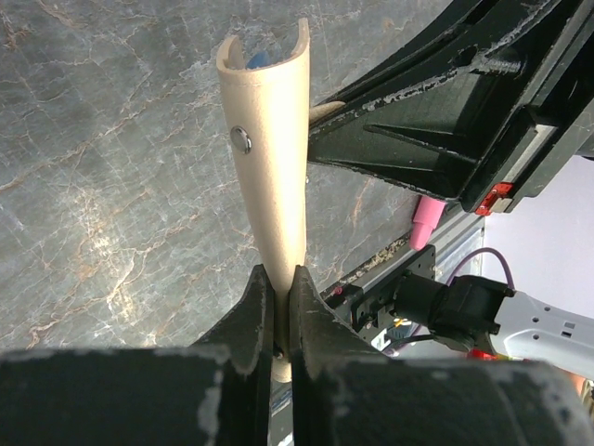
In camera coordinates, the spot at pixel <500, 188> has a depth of 17.0 centimetres.
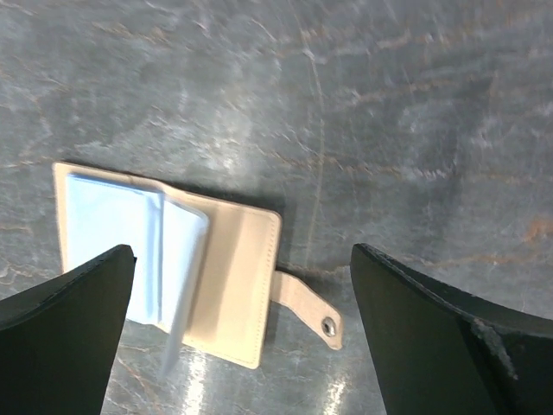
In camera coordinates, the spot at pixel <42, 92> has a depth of 22.9 centimetres.
